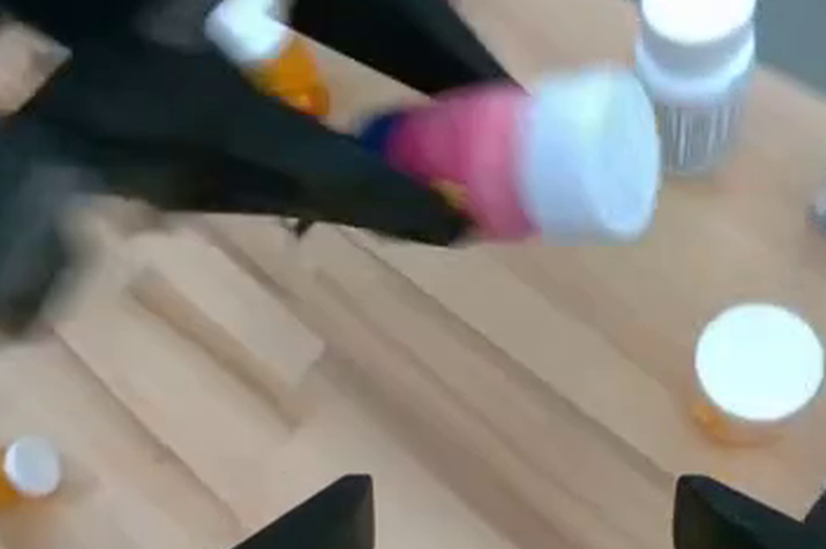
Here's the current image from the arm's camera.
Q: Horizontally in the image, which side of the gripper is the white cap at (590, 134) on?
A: right
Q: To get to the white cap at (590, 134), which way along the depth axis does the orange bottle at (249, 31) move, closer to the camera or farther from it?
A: closer
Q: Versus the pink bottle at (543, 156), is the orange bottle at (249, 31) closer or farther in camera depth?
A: farther
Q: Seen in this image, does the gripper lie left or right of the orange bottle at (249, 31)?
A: right
